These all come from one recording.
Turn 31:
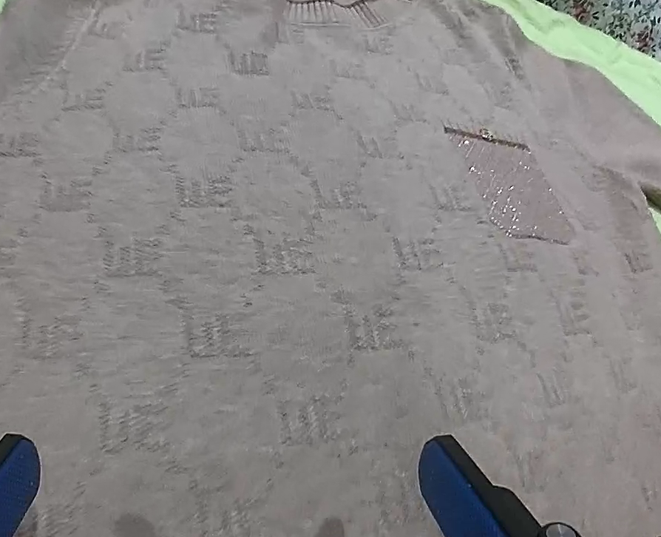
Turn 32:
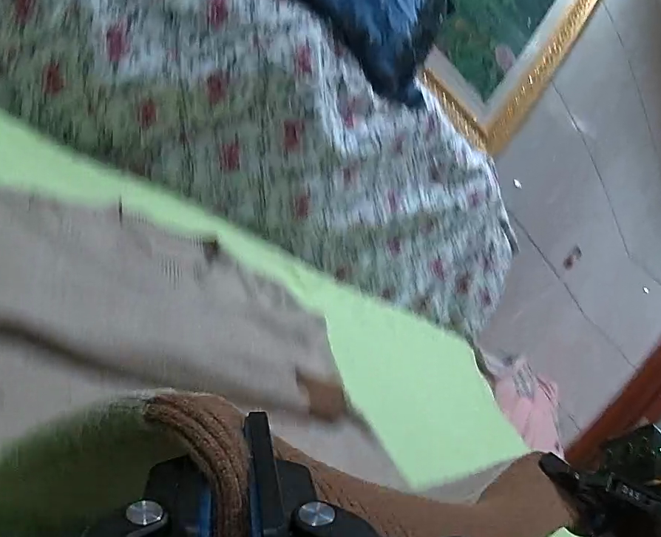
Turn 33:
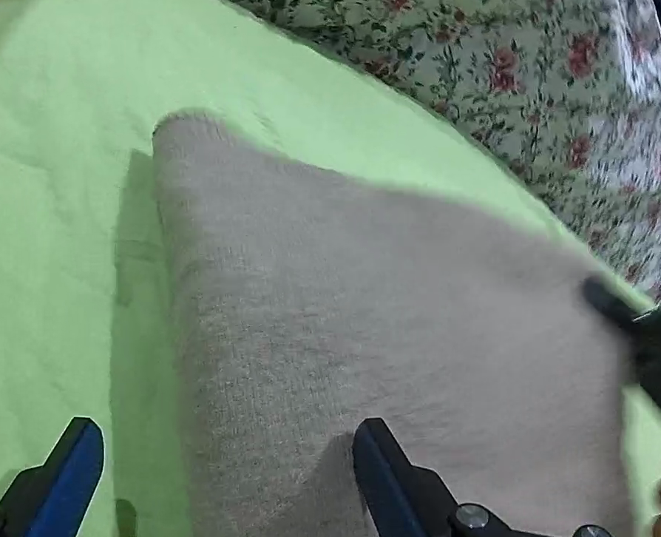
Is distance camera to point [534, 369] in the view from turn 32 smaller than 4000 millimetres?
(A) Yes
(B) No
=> A
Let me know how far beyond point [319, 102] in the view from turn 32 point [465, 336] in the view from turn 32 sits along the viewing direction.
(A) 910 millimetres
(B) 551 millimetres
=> B
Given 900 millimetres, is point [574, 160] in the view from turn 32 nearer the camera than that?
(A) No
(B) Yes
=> A
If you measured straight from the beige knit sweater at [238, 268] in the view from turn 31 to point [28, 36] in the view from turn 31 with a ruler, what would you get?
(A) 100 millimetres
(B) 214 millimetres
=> B
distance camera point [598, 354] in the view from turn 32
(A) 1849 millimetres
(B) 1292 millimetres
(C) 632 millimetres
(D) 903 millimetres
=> A
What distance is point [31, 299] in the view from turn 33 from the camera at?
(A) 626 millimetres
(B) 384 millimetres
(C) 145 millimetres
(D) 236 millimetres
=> C
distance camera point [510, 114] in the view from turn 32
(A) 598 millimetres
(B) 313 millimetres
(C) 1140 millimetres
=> C
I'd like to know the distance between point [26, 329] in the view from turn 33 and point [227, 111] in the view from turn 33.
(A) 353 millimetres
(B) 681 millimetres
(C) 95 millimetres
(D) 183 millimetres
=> D
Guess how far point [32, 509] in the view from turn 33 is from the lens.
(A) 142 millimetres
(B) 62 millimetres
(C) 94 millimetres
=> B
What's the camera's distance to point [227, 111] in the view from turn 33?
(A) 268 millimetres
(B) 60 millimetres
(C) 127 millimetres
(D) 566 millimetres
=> A
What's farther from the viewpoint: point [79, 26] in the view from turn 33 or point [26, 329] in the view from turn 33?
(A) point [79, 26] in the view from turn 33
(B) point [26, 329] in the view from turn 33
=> A
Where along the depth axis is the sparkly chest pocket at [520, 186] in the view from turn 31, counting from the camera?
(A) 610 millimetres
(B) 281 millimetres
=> B
